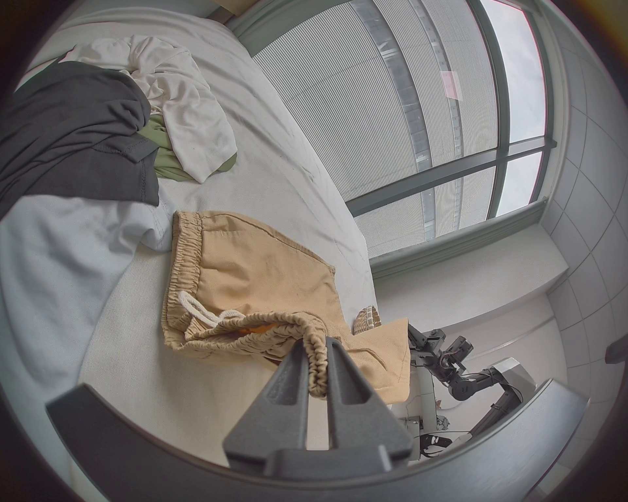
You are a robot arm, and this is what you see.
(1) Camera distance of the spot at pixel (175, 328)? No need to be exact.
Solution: 131 mm.
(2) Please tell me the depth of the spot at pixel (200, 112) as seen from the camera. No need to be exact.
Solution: 184 mm.
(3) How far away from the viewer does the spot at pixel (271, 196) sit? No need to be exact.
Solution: 374 mm.
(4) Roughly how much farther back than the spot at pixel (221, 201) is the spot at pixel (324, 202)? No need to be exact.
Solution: 486 mm.
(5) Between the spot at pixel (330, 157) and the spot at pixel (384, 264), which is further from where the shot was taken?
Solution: The spot at pixel (384, 264).
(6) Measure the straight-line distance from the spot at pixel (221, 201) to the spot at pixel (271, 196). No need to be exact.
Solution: 147 mm.
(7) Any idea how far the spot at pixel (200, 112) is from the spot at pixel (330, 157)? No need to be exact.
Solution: 1139 mm.
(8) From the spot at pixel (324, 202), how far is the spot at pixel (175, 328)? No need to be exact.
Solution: 691 mm.
